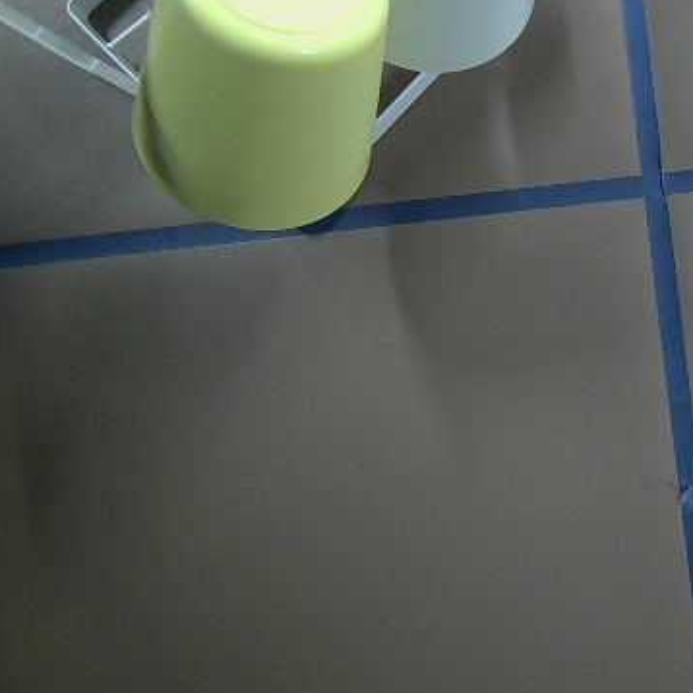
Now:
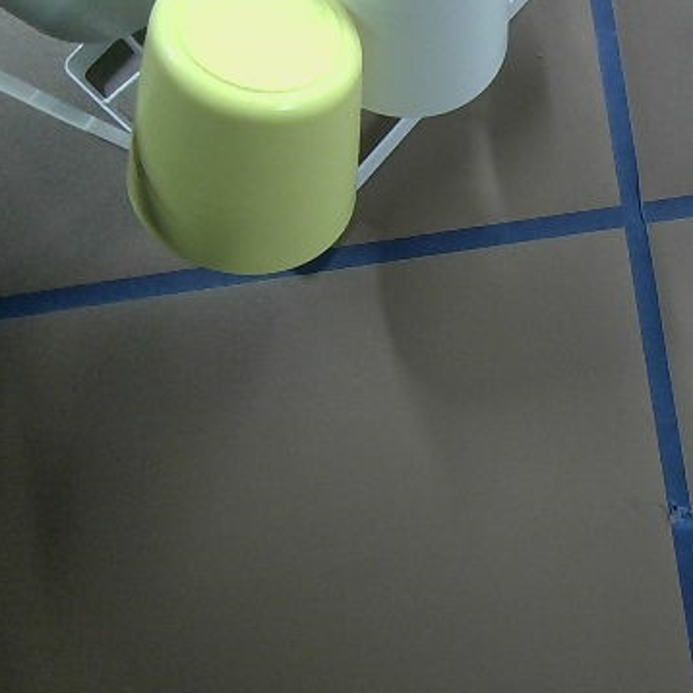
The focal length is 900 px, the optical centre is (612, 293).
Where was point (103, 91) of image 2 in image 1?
[106, 36]
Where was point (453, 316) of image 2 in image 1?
[465, 283]
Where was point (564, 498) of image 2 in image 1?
[572, 474]
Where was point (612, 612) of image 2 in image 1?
[618, 592]
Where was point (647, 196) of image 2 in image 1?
[669, 167]
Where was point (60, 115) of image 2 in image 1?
[65, 53]
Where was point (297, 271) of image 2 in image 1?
[305, 230]
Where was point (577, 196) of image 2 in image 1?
[597, 164]
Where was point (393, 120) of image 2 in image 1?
[412, 75]
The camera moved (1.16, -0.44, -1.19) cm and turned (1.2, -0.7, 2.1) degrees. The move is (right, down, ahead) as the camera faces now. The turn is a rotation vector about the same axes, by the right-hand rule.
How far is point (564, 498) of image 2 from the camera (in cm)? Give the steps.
Match in image 1: (572, 474)
Lens distortion: small
Without the rotation = (572, 474) rotated by (-1.2, 0.7, -2.1) degrees = (590, 495)
Shift in x = 590 - 564 = 26 px
Pixels from centre = 590 - 612 = -22 px
Depth = (focal length · move right - pixels from centre · move ahead) / shift = (900 · 1.16 - (-22) · (-1.19)) / 26 = (1044 - 26.18) / 26 = 1017.82 / 26 = 39.1 cm
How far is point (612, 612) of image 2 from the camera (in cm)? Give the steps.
Match in image 1: (618, 592)
Lens distortion: small
Without the rotation = (618, 592) rotated by (-1.2, 0.7, -2.1) degrees = (640, 613)
Shift in x = 640 - 612 = 28 px
Pixels from centre = 640 - 612 = 28 px
Depth = (focal length · move right - pixels from centre · move ahead) / shift = (900 · 1.16 - 28 · (-1.19)) / 28 = (1044 - (-33.32)) / 28 = 1077.32 / 28 = 38.5 cm
